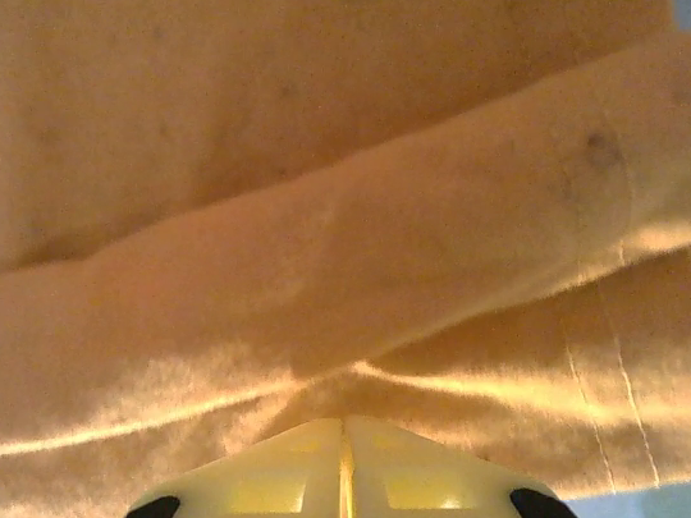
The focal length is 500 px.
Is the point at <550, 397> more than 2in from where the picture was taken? Yes
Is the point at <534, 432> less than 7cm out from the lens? No
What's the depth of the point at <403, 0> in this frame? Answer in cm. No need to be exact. About 8cm from the camera.
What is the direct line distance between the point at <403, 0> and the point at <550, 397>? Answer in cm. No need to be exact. Roughly 8cm in a straight line.
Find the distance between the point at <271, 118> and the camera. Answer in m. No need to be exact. The point at <271, 118> sits about 0.08m away.
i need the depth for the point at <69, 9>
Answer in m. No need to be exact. About 0.08m from the camera.
